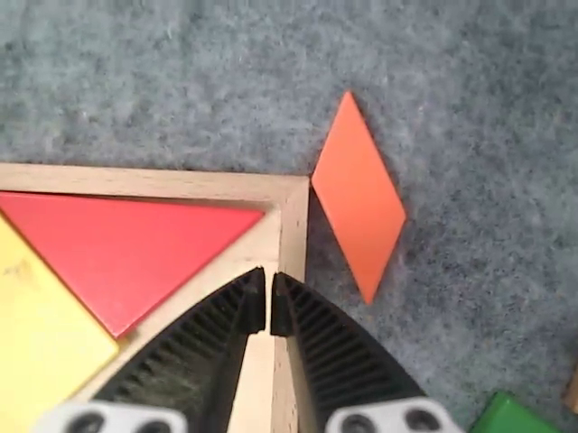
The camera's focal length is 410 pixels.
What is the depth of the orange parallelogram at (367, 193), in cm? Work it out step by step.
Physical size ≈ 2.7 cm
Edges: (324, 212), (392, 182)
Size in the image = √((392 - 324)² + (212 - 182)²) = 74 px
Distance = focal length × physical size / size in the image = 410 × 2.7 / 74 = 15.0 cm
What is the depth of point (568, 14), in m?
0.153
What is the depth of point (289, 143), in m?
0.154
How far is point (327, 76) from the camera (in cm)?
15.3
